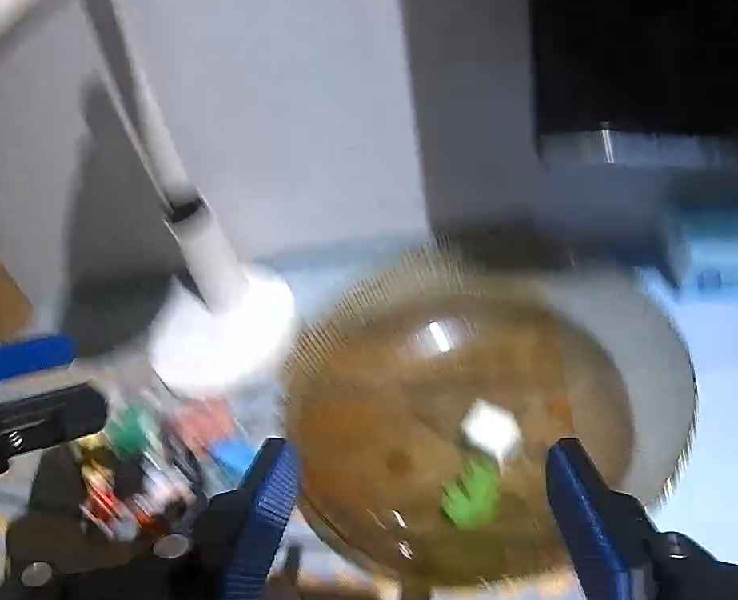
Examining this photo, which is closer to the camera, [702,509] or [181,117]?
[702,509]

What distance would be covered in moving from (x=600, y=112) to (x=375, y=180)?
0.230 meters

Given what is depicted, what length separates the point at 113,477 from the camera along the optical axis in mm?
340

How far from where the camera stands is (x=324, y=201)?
1.572 ft

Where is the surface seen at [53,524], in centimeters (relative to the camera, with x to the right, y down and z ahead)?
(-29.5, 19.8, 35.0)

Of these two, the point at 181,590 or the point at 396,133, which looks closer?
the point at 181,590

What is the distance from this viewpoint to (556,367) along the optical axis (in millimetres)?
364

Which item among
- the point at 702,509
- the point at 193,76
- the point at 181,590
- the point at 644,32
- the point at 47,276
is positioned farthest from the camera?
the point at 47,276

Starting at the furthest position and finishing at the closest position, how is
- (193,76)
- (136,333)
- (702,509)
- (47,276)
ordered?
(47,276) → (136,333) → (193,76) → (702,509)

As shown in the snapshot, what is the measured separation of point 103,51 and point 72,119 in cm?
15.8

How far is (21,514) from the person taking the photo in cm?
36.3

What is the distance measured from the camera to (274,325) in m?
0.447

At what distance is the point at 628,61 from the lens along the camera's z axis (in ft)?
0.811

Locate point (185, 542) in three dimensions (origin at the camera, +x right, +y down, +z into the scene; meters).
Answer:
(-0.034, 0.043, 0.076)

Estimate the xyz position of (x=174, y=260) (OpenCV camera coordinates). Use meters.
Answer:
(-0.233, -0.048, 0.558)

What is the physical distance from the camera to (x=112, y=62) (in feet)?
1.049

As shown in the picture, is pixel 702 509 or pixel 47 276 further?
pixel 47 276

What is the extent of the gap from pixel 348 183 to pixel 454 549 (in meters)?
0.333

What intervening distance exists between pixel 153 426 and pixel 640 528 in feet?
1.324

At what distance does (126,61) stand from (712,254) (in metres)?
0.517

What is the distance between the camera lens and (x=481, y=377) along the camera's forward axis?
0.375 meters

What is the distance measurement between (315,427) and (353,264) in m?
0.215

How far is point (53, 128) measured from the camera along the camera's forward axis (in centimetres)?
43.7
